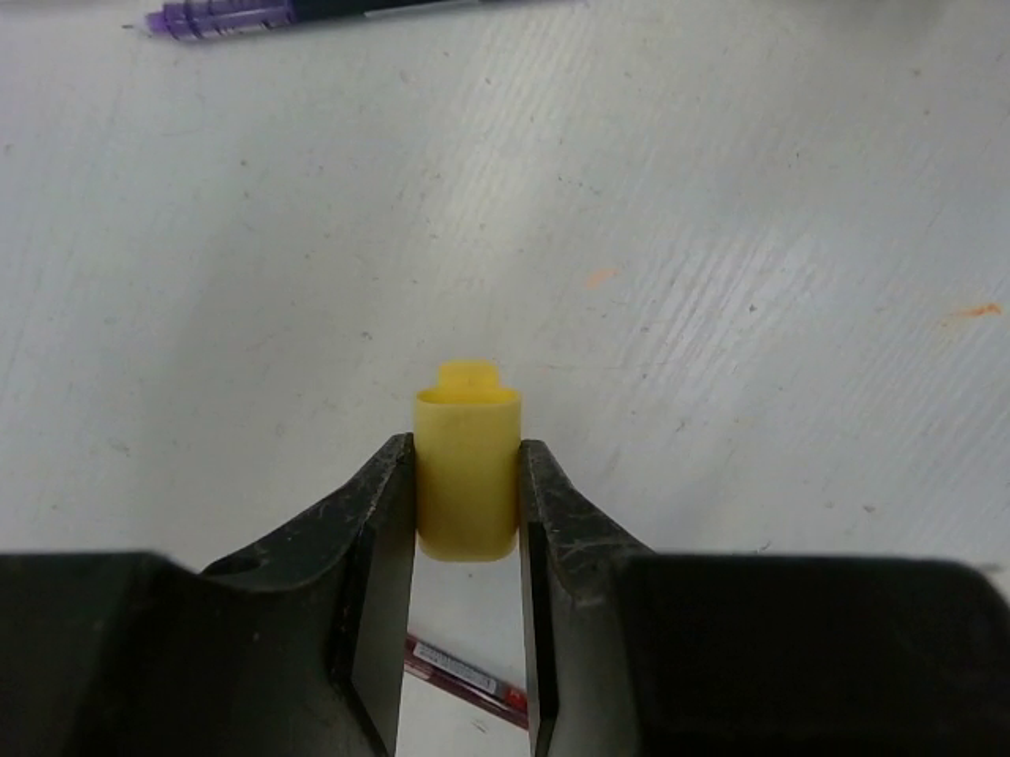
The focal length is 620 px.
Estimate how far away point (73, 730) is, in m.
0.032
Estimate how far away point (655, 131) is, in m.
0.165
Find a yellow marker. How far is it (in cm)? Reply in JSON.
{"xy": [464, 417], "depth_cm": 13.1}
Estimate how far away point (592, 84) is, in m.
0.164
